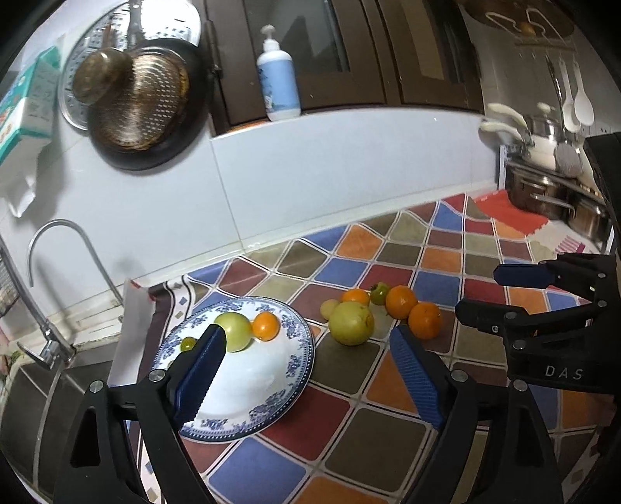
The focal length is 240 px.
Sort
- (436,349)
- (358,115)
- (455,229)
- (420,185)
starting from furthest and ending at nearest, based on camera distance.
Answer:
(420,185) → (455,229) → (358,115) → (436,349)

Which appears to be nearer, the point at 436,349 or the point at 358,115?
the point at 436,349

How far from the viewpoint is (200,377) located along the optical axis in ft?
0.263

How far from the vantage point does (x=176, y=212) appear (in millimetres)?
358

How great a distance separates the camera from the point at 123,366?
250 mm

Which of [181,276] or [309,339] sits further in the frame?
[181,276]

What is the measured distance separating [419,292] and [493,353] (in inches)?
5.46

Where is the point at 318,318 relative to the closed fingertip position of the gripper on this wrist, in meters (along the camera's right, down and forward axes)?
(0.014, 0.038, 0.175)

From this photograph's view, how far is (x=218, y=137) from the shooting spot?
0.325 metres

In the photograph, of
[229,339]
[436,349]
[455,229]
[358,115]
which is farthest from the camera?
[455,229]

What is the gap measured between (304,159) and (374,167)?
0.140 metres

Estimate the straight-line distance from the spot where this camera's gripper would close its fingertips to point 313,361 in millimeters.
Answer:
124

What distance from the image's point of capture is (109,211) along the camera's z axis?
12.24 inches

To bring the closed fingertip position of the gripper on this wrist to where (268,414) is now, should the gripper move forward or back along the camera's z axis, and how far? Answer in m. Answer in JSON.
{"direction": "forward", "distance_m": 0.057}

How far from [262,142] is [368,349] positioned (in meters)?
0.341

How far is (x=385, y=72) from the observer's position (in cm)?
38.5

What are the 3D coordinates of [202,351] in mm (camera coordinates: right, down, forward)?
(-44, 37, 89)

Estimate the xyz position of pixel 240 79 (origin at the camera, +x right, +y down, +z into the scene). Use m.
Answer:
(-0.125, -0.343, 0.335)

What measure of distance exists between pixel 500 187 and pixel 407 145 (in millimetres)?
376

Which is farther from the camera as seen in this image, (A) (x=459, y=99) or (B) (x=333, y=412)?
(A) (x=459, y=99)

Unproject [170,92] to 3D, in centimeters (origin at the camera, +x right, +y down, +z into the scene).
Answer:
(-19.2, -24.0, 22.9)

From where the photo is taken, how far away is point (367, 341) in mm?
258

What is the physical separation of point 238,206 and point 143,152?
18.8 centimetres

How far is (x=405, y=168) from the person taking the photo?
0.438 meters

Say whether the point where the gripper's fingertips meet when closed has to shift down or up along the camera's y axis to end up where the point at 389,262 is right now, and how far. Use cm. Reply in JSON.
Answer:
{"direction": "up", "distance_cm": 3.6}

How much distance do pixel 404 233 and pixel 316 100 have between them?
12.54 inches

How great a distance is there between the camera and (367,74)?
0.383 metres
